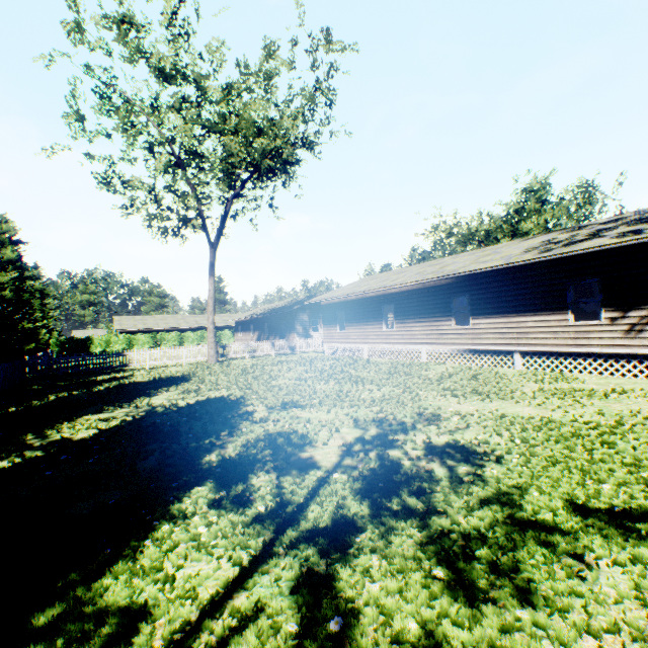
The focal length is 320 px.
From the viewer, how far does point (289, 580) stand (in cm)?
285

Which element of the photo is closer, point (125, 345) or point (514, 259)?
point (514, 259)

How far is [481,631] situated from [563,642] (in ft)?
1.67

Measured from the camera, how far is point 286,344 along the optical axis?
1160 inches

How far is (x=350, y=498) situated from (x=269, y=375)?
1221 cm

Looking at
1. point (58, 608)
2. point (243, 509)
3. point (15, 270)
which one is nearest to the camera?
point (58, 608)

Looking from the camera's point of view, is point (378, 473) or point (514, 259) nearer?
point (378, 473)

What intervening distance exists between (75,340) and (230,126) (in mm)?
38109

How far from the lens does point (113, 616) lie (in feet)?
8.02

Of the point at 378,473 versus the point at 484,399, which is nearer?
the point at 378,473

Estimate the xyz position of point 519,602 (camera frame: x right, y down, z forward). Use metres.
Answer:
(1.49, 2.12, 2.47)

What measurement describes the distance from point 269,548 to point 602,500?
13.0 ft

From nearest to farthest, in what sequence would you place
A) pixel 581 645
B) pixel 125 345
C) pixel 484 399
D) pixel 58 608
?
1. pixel 581 645
2. pixel 58 608
3. pixel 484 399
4. pixel 125 345

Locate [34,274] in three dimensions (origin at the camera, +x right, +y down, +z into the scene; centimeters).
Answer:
(-3641, -619, 4081)

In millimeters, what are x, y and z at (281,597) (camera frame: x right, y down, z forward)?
(-345, 2252, 2664)

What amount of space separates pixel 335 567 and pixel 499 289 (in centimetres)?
1423

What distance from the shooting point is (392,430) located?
6.67 meters

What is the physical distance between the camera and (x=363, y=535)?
3.46 m

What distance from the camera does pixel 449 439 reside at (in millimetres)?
6129

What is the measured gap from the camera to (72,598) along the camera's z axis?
8.80 ft

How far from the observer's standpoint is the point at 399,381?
12578 millimetres

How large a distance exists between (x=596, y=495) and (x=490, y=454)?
1.63m

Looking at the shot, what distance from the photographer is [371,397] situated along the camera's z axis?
9.95 m
